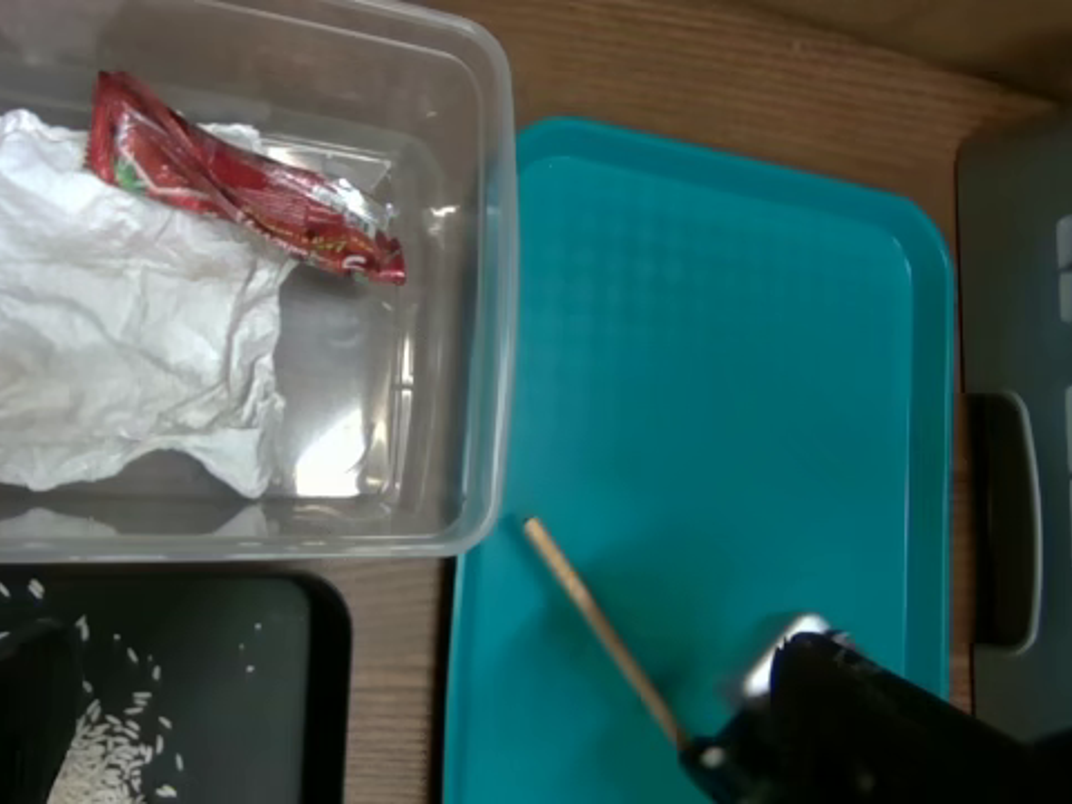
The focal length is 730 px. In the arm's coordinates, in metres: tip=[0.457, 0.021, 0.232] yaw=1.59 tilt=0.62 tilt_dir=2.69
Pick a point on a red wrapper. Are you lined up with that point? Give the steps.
Red wrapper: pixel (155, 155)
Going straight down, the gripper lands at: (275, 538)
Error right in the picture ~ -0.048 m
Error up in the picture ~ 0.147 m
Picture right, in the arm's axes = (cos(yaw), sin(yaw)) = (cos(1.59), sin(1.59)) = (-0.019, 1.000)
Picture up, in the arm's axes = (-sin(yaw), cos(yaw)) = (-1.000, -0.019)
Move = error right * picture right + error up * picture up = -0.048 * (-0.019, 1.000) + 0.147 * (-1.000, -0.019) = (-0.146, -0.051) m
Target = tip + move = (0.457, 0.021) + (-0.146, -0.051) = (0.311, -0.030) m
Distance to move = sqrt((-0.146)**2 + (-0.051)**2) = 0.155 m
Lined up (within 0.02 m)? 0.155 >= 0.02, so no
